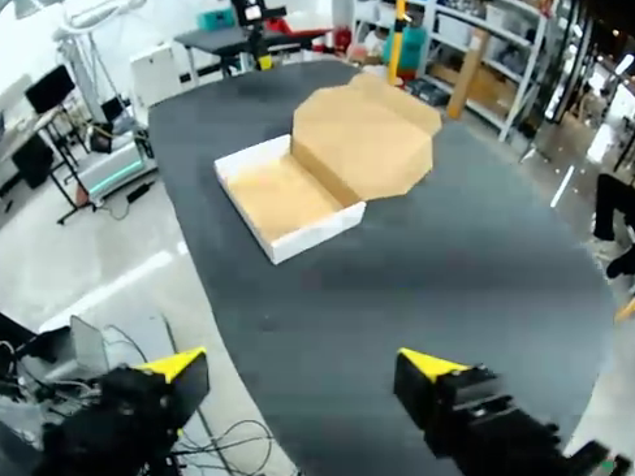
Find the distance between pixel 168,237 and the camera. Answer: Relative to the camera, pixel 168,237 sits at a depth of 51.3 in.
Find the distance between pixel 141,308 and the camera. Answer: Relative to the camera, pixel 141,308 sits at a depth of 41.3 in.
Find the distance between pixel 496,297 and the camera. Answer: Relative to the camera, pixel 496,297 sits at a depth of 13.0 in.
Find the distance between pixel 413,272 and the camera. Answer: Relative to the camera, pixel 413,272 sits at a depth of 13.8 in.
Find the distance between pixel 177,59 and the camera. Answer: Relative to the camera, pixel 177,59 sits at a depth of 89.9 in.
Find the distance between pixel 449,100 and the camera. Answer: Relative to the camera, pixel 449,100 sits at a depth of 92.4 in.
